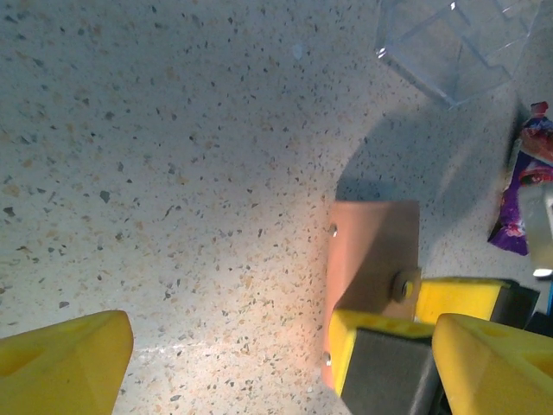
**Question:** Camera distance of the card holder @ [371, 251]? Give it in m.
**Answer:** About 0.187 m.

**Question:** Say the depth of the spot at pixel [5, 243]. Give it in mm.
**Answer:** About 105 mm.

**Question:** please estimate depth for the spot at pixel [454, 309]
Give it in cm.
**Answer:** About 21.3 cm.

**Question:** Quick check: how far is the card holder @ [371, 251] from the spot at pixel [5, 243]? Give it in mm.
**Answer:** About 162 mm.

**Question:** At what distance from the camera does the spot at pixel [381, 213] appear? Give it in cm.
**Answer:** About 19.4 cm.

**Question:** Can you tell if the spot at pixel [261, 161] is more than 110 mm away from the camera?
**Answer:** Yep.

